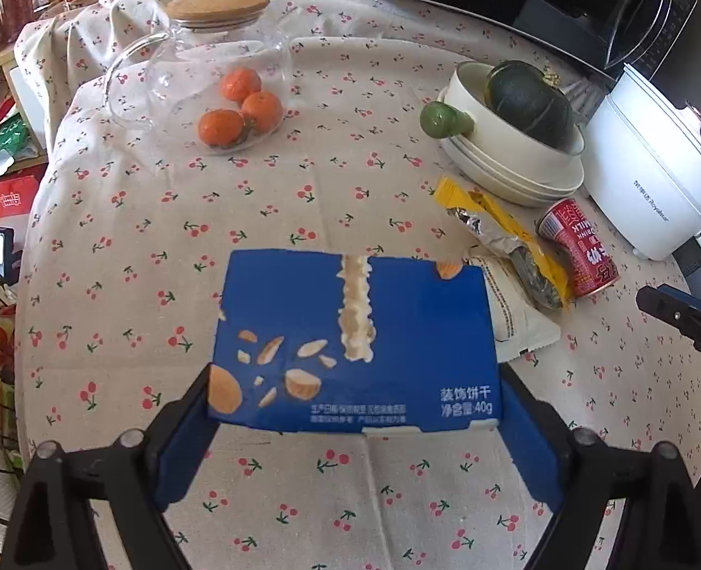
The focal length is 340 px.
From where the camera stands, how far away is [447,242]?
25.9 centimetres

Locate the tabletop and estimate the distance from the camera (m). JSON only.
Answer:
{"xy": [371, 506], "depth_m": 0.163}

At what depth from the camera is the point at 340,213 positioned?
0.252 meters

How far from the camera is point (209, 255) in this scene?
21.5 cm

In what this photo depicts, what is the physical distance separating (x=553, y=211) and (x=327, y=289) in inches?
9.12

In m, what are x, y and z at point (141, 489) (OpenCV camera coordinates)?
(-0.046, 0.045, 0.053)

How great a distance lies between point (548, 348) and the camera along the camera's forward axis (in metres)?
0.229

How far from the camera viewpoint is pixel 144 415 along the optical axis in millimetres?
159

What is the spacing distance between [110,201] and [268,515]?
0.826ft

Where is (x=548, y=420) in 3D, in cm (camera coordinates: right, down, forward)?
(5.4, 3.7, 7.5)

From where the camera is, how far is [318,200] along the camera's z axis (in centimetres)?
25.4

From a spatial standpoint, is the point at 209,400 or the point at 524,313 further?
the point at 524,313

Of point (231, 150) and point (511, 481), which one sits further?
point (231, 150)

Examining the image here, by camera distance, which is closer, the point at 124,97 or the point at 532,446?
the point at 532,446

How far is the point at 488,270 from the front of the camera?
234 millimetres

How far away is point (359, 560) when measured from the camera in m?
0.145

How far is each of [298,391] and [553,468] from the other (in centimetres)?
7.2

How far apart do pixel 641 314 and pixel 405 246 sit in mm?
292
